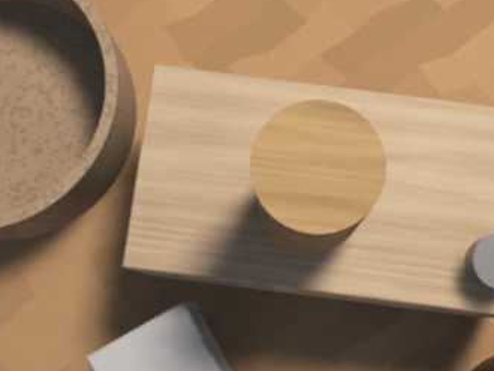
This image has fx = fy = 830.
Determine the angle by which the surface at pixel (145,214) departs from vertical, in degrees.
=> 90
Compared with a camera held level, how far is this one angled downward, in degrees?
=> 81
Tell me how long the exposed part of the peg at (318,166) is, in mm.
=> 61
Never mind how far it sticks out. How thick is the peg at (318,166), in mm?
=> 32
